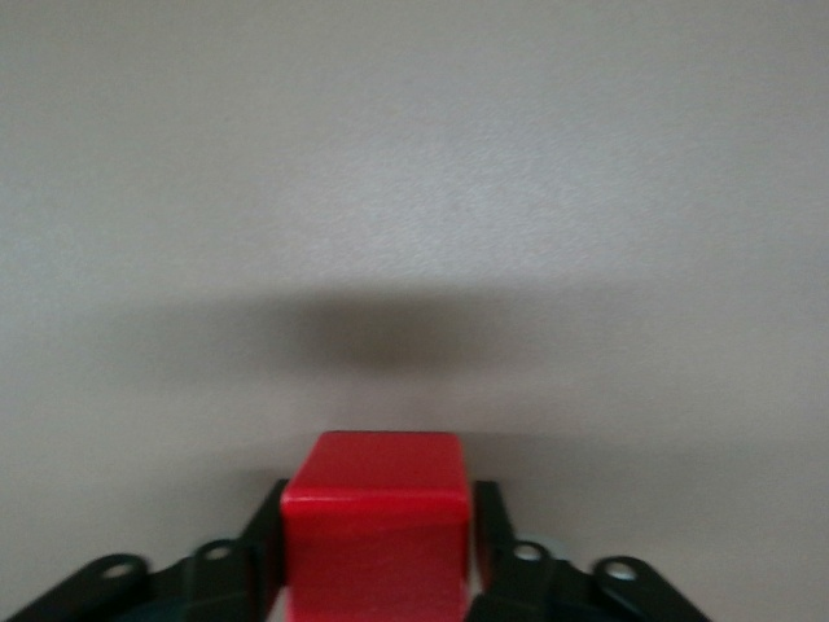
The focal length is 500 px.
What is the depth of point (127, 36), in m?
0.17
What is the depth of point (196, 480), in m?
0.18
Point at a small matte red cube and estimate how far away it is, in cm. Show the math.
Pixel: (376, 506)
Edges: (285, 526), (468, 526)
Size in the image = 468 - 285 = 183 px
True size ≈ 4.9 cm
Distance = focal length * true size / size in the image = 500 * 4.9 / 183 = 13.4 cm
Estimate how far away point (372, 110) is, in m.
0.17
